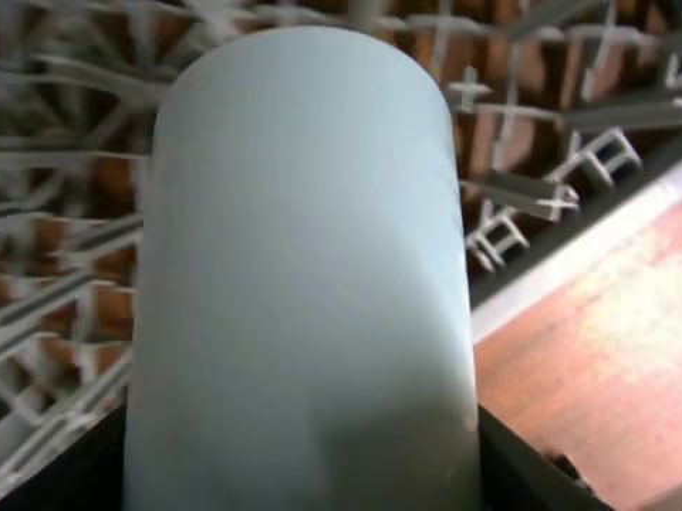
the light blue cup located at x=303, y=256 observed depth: 0.067 m
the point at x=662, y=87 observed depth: 0.242 m
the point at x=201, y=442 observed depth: 0.062 m
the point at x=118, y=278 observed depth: 0.269 m
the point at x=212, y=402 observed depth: 0.063 m
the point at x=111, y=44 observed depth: 0.231 m
